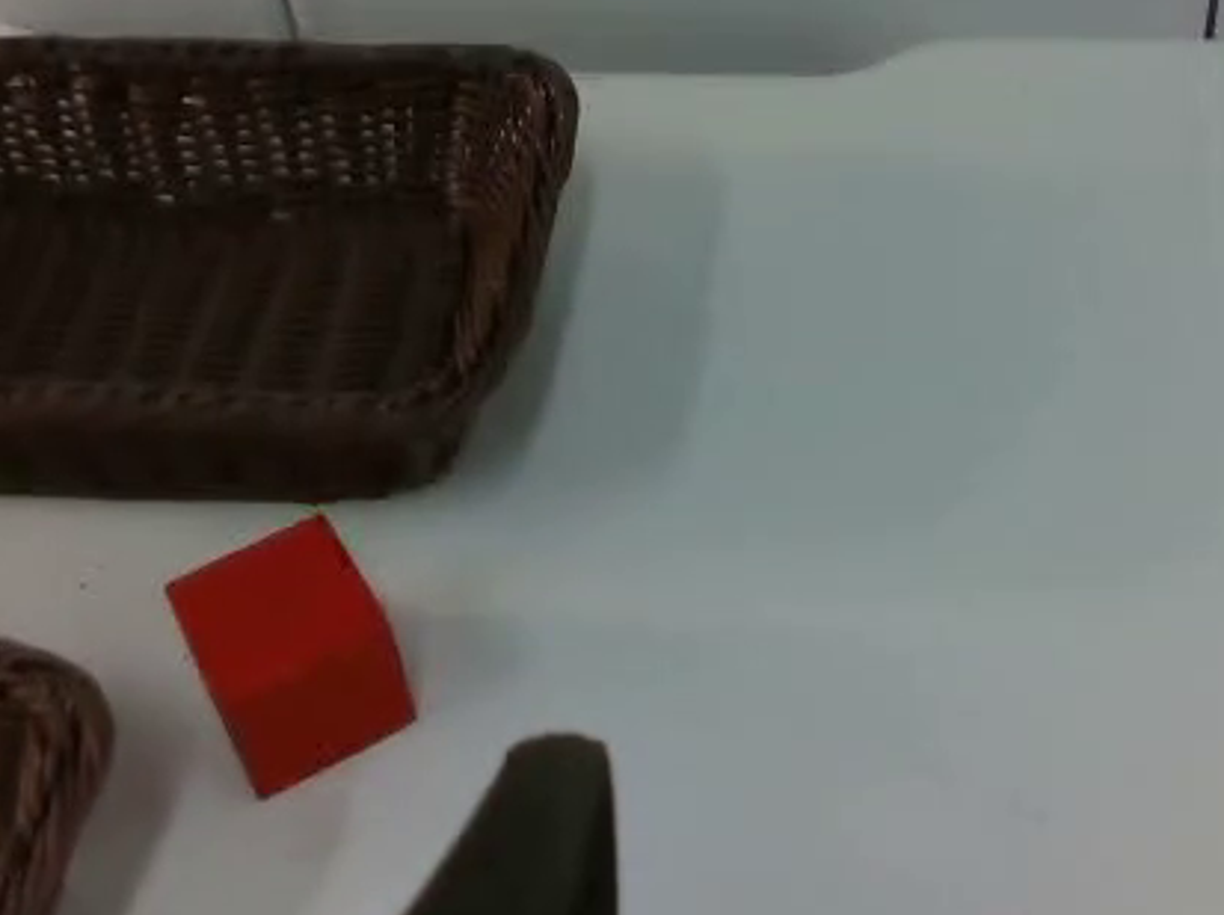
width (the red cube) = 5.0 centimetres
